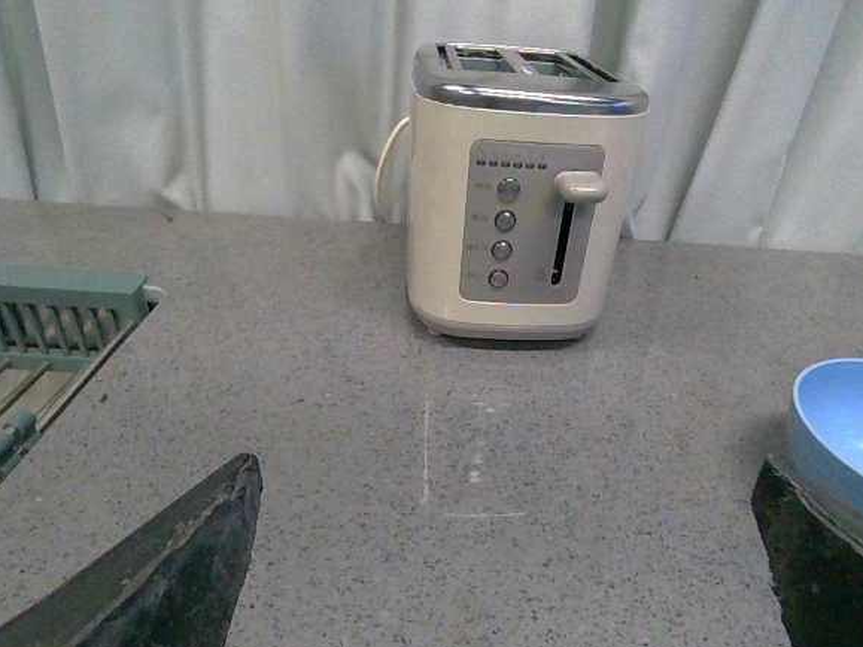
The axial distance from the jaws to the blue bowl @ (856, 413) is 9.3 in.
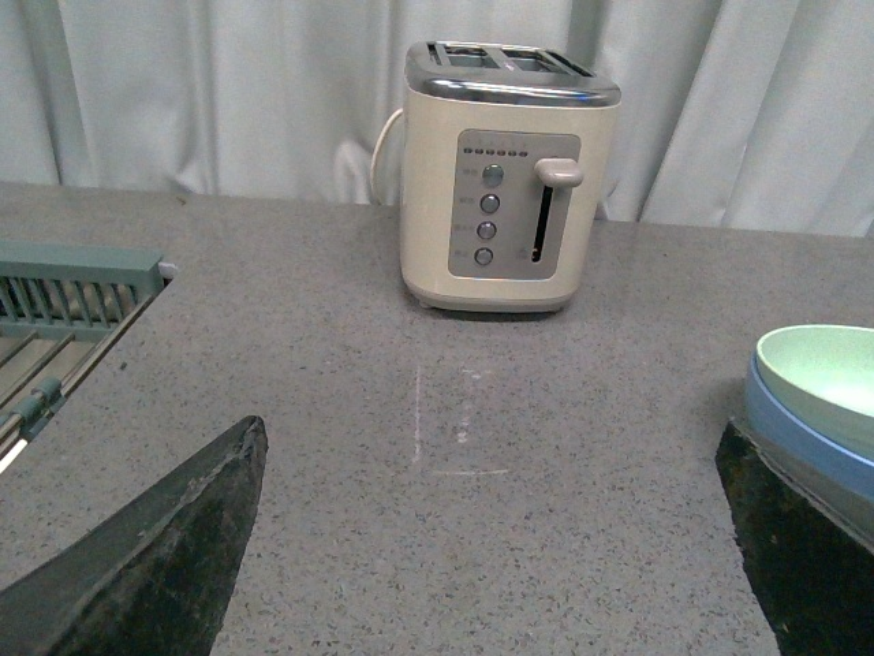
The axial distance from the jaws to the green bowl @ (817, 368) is 9.3 in.
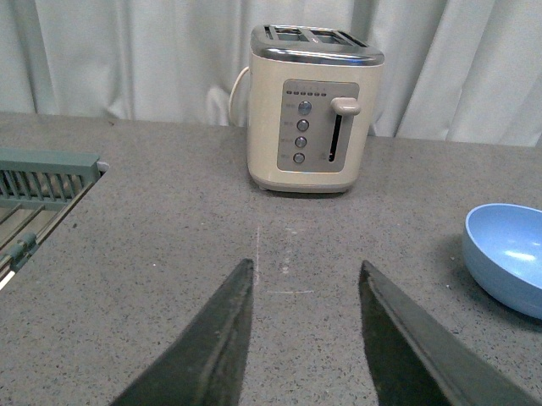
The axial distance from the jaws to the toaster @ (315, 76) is 12.5 in.
